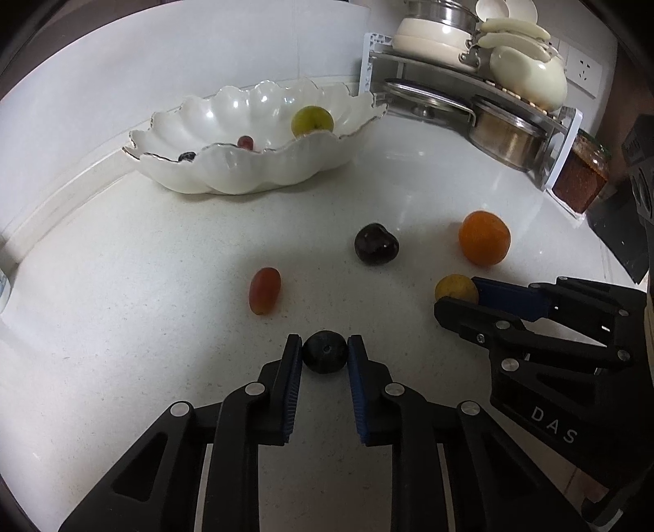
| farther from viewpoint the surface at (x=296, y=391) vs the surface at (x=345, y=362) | surface at (x=345, y=362) |
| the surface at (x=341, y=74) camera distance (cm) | 40.2 |
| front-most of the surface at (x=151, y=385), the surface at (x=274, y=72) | surface at (x=151, y=385) |
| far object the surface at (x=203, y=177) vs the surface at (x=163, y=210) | surface at (x=163, y=210) |
